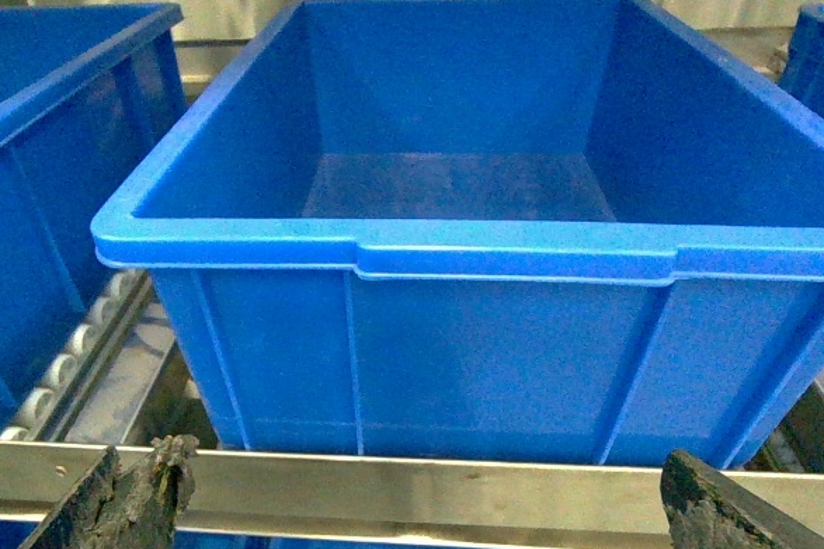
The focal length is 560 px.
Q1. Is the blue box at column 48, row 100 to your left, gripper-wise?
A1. yes

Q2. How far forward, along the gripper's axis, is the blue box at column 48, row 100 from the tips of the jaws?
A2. 34.4cm

